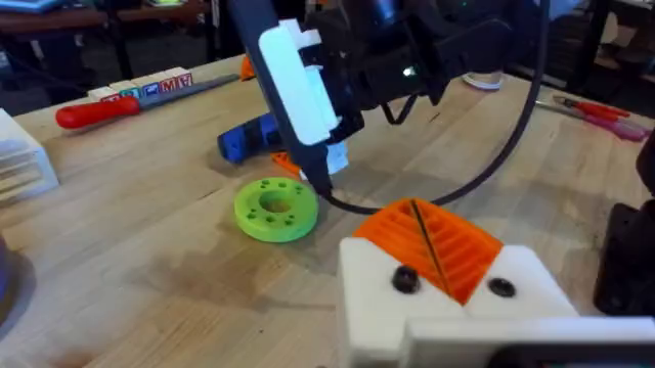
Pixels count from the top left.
How much farther off is the screwdriver near 248,144 than pixel 54,205?
=> roughly 8.4 cm
Estimate the distance that separates the screwdriver near 248,144 and pixel 54,205.
=> roughly 21.6 cm
I'm trying to figure out if pixel 557,72 or pixel 93,262 is closer to the camera. Which?
=> pixel 93,262
Which is closer: pixel 59,26, pixel 56,156?
=> pixel 56,156
Estimate the distance between the camera and pixel 247,256.
=> roughly 36.1 cm
Could you check if pixel 460,111 is closer to the camera than 39 cm? Answer yes or no.
=> no
Tell me the distance between pixel 56,156 and pixel 557,72.
=> roughly 166.7 cm
How far is pixel 460,111 from pixel 247,256?
=> roughly 48.6 cm
